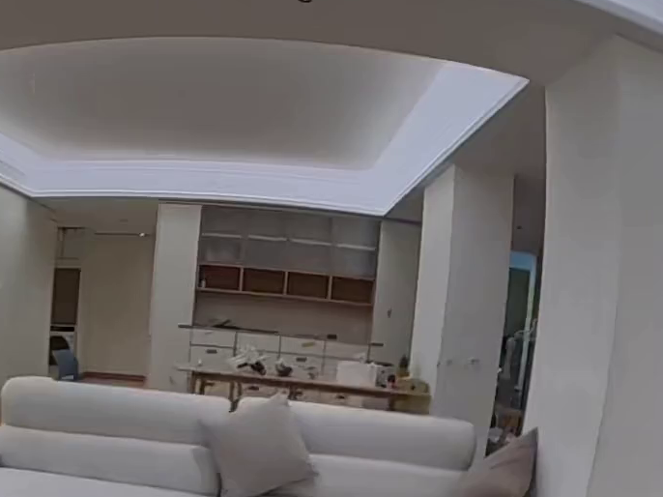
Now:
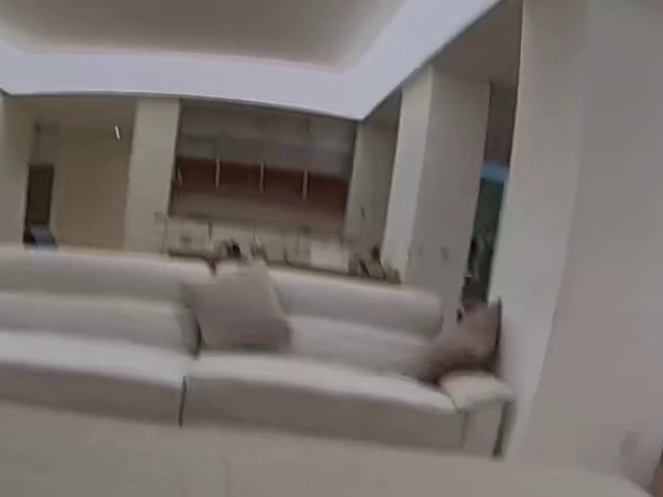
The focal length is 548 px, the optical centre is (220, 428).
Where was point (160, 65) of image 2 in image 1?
[182, 167]
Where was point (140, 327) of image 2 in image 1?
[158, 468]
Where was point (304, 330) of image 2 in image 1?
[329, 469]
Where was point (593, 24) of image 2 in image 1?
[626, 121]
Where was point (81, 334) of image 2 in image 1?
[97, 474]
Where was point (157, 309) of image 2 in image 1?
[175, 448]
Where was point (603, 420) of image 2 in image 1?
out of view
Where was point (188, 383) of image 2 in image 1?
out of view
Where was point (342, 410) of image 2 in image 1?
out of view
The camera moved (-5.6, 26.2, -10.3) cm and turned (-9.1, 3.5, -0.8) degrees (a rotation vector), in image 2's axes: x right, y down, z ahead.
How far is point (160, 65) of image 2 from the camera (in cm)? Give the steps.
Same point in image 1: (182, 167)
Lens distortion: too large to triangulate
Estimated depth ≈ 474.2 cm
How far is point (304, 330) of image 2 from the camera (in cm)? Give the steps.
Same point in image 1: (329, 469)
Lens distortion: small
With the camera's turn undone = (329, 469) rotated by (9.1, -3.5, 0.8) degrees = (295, 383)
Shift in y = 383 - 330 = 53 px
Pixels from centre = 383 - 428 = -45 px
Depth = (focal length × move down - pixels from centre × move ahead) / shift = (548 × 26.2 - (-45) × (-10.3)) / 53 = (14357.6 - 463.5) / 53 = 13894.1 / 53 = 262.2 cm
